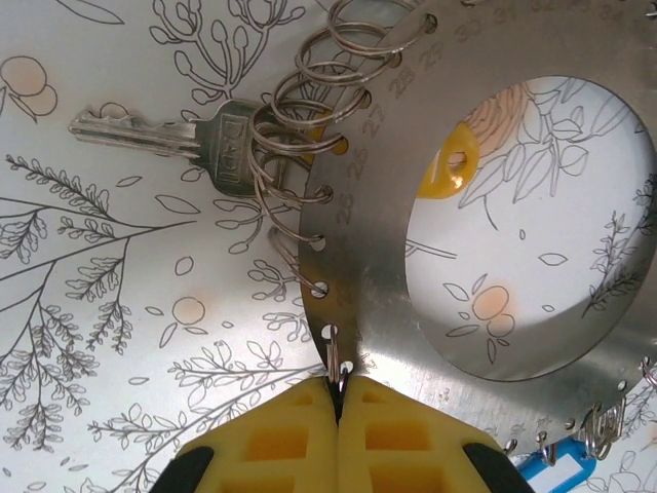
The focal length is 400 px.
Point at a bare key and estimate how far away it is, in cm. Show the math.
Position in the image: (213, 144)
Endpoints: (77, 139), (246, 148)
Span in the image = √((246 - 77)² + (148 - 139)²) = 169 px
Actual span ≈ 4.1 cm
Distance from the camera = focal length × actual span / span in the image = 400 × 4.1 / 169 = 9.7 cm
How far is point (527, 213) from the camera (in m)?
0.122
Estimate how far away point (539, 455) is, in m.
0.152
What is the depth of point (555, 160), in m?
0.118
